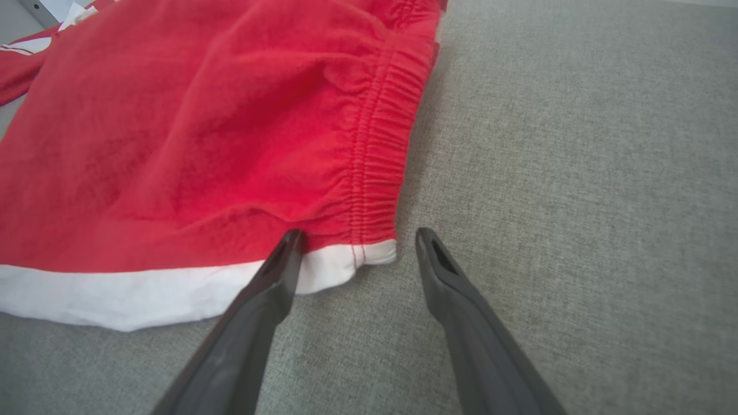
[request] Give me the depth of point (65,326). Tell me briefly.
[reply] The camera is separated from point (65,326) by 6 inches.
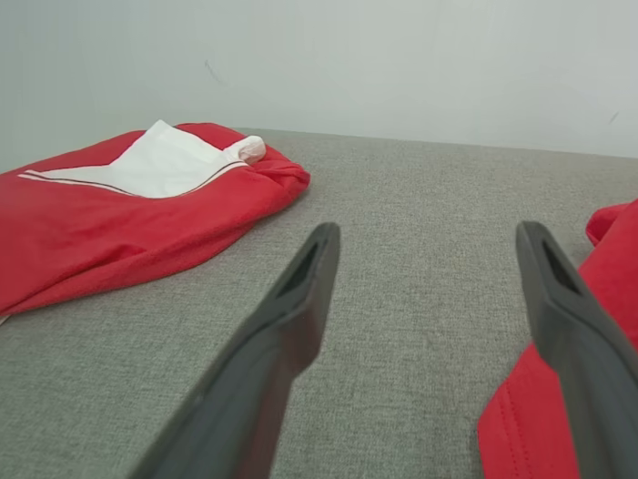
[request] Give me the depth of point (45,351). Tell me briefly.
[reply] The camera is separated from point (45,351) by 9 inches.
